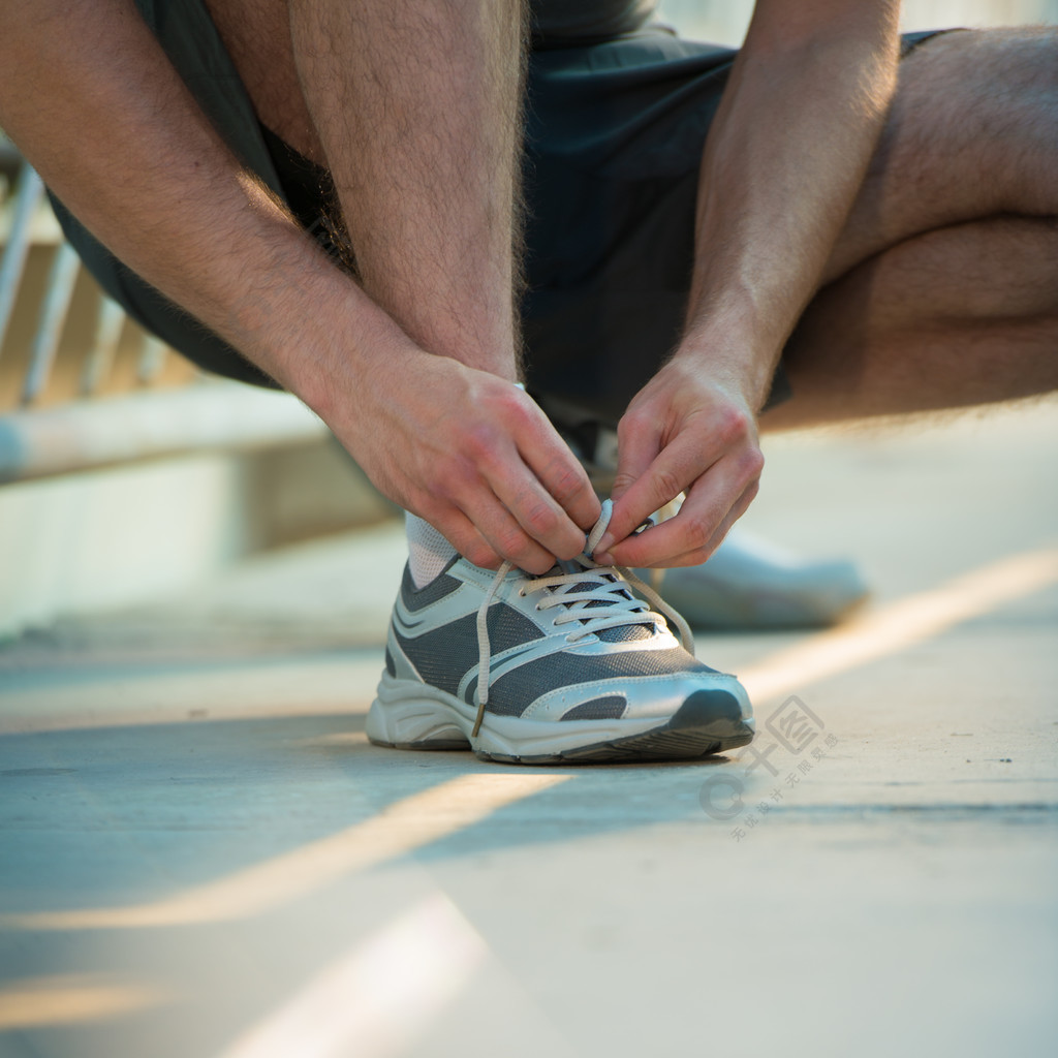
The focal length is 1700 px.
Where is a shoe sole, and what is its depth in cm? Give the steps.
Pixel: (558, 740)
Edges: (367, 723), (751, 737)
Size in the image = sqrt((751 - 367)^2 + (737 - 723)^2) = 384 px
Actual size: about 24.2 cm
Depth = focal length * actual size / size in the image = 1700 * 24.2 / 384 = 107.1 cm
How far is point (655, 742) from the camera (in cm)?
105.2
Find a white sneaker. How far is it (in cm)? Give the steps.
Pixel: (548, 671)
Edges: (386, 652), (745, 693)
Size in the image = sqrt((745 - 386)^2 + (693 - 652)^2) = 361 px
Actual size: about 23.2 cm
Depth = focal length * actual size / size in the image = 1700 * 23.2 / 361 = 109.3 cm
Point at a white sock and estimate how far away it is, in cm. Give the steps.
Pixel: (426, 550)
Edges: (413, 515), (432, 579)
Size in the image = sqrt((432 - 413)^2 + (579 - 515)^2) = 67 px
Actual size: about 4.6 cm
Depth = focal length * actual size / size in the image = 1700 * 4.6 / 67 = 116.7 cm
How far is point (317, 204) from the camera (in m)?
1.315
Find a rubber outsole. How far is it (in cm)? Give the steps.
Pixel: (653, 744)
Edges: (377, 744), (751, 724)
Size in the image = sqrt((751 - 377)^2 + (744 - 724)^2) = 375 px
Actual size: about 23.3 cm
Depth = focal length * actual size / size in the image = 1700 * 23.3 / 375 = 105.6 cm
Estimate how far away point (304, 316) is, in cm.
108.4
